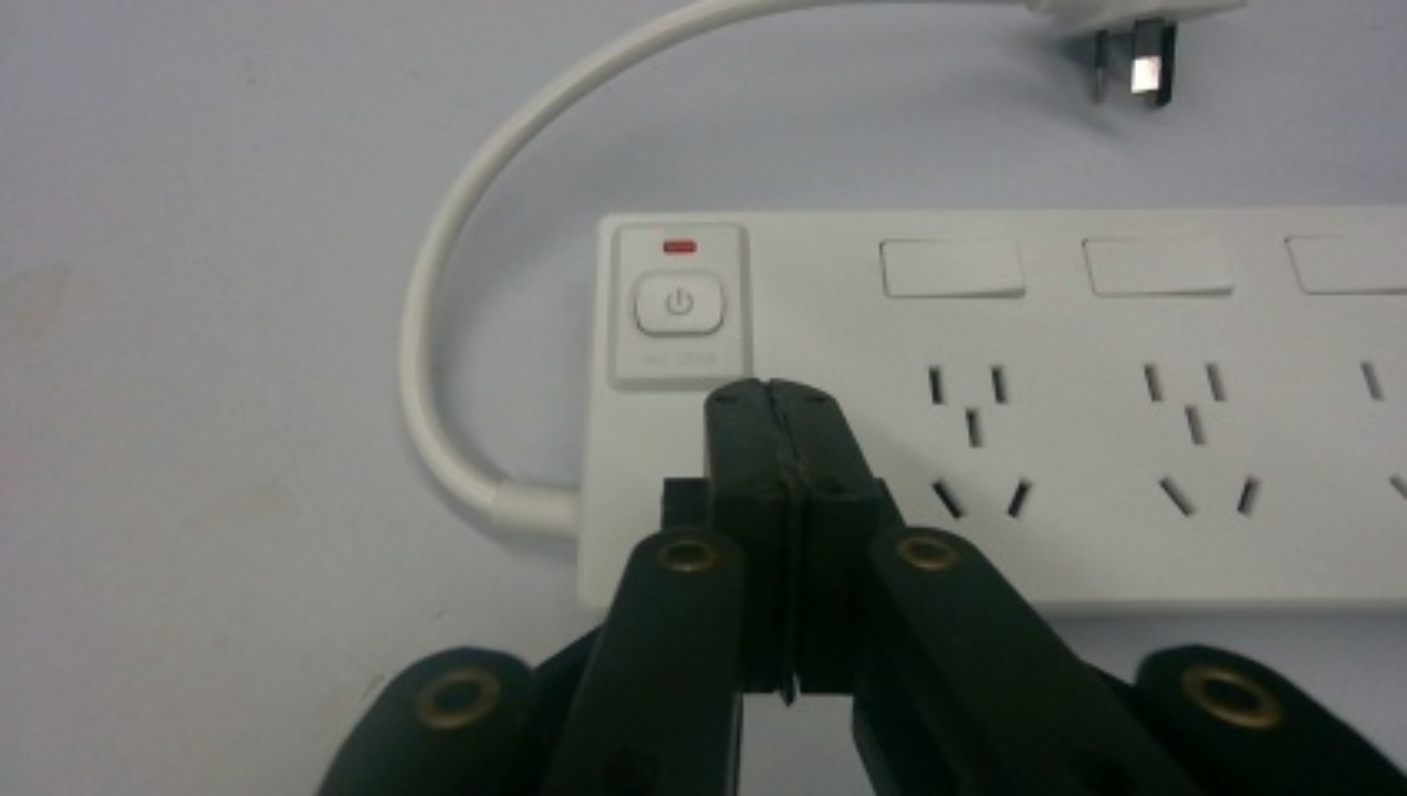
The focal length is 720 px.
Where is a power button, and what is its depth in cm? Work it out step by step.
Location: (675, 296)
Opposite edges: (635, 303), (721, 303)
Span in pixels = 721 − 635 = 86 px
True span ≈ 1.8 cm
Depth = focal length × true span / span in pixels = 720 × 1.8 / 86 = 15.1 cm
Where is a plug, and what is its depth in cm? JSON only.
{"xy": [1156, 41], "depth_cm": 18.6}
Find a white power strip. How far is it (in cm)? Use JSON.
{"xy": [1116, 373], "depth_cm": 14.6}
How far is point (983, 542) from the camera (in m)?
0.135
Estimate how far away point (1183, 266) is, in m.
0.153
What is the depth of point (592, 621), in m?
0.154
